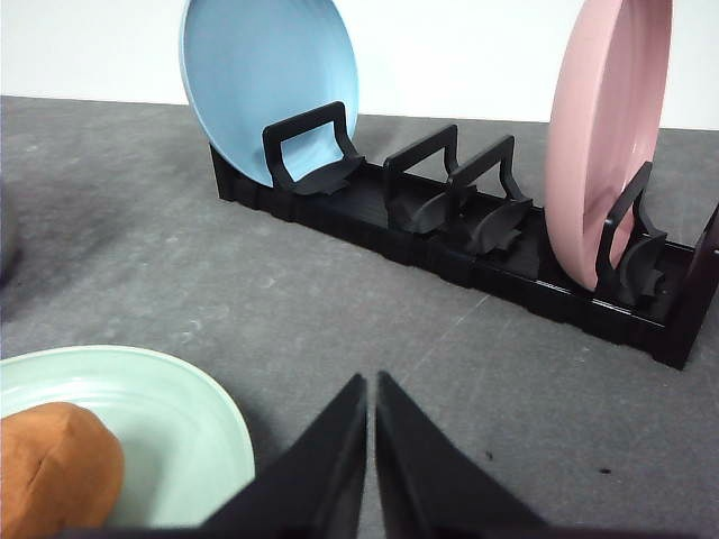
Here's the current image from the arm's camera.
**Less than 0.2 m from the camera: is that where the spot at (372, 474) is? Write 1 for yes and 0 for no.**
0

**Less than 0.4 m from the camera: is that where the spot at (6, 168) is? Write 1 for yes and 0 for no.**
0

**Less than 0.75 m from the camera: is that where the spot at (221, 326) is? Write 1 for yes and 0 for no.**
1

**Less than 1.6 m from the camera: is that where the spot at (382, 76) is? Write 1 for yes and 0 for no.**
1

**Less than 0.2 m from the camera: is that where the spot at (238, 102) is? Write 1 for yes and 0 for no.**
0

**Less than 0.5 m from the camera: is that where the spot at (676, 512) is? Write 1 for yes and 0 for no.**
1

